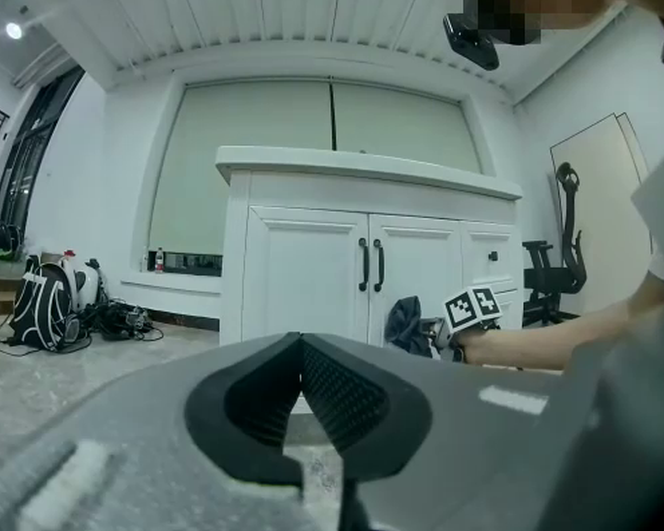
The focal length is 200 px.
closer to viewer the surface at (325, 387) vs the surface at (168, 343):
surface at (325, 387)
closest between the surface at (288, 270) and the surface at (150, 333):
surface at (288, 270)
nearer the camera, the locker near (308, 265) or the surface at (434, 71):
locker near (308, 265)
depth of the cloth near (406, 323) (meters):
0.47
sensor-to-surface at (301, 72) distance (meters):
1.60
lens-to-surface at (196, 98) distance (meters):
1.41
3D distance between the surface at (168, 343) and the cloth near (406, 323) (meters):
1.28
